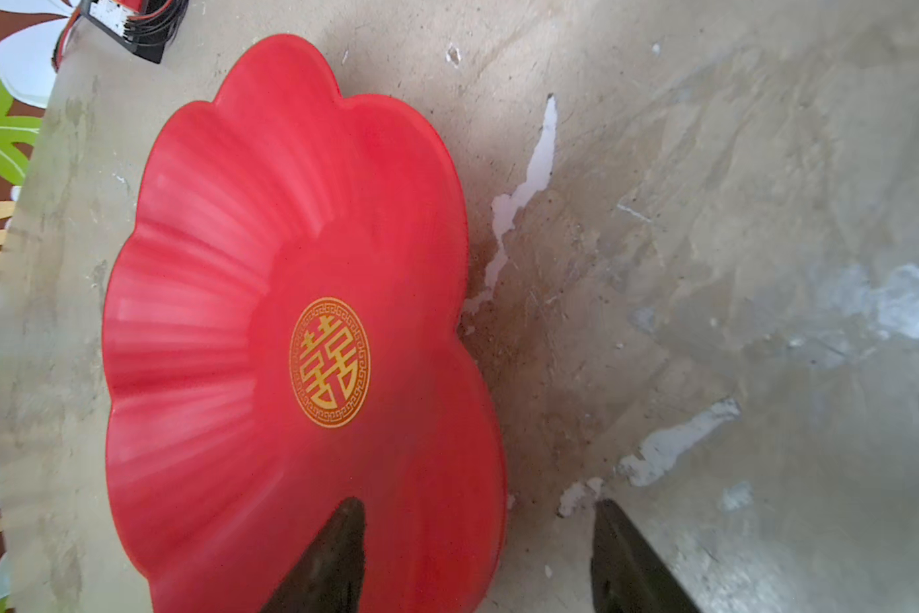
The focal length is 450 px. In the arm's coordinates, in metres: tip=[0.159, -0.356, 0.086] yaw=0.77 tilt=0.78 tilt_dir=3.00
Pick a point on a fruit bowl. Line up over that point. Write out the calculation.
Fruit bowl: pixel (201, 268)
Going straight down, the gripper lands at: (511, 504)
Gap right in the picture ~ -0.206 m
Gap up in the picture ~ 0.074 m
Picture right, in the arm's axes = (cos(yaw), sin(yaw)) = (cos(0.77), sin(0.77)) = (0.718, 0.696)
Picture up, in the arm's axes = (-sin(yaw), cos(yaw)) = (-0.696, 0.718)
Move = gap right * picture right + gap up * picture up = -0.206 * (0.718, 0.696) + 0.074 * (-0.696, 0.718) = (-0.199, -0.090) m
Target = tip + move = (0.159, -0.356) + (-0.199, -0.090) = (-0.040, -0.446) m
Length of the move = sqrt((-0.199)**2 + (-0.090)**2) = 0.218 m
Lined up to begin with (within 0.02 m)? 0.218 >= 0.02, so no
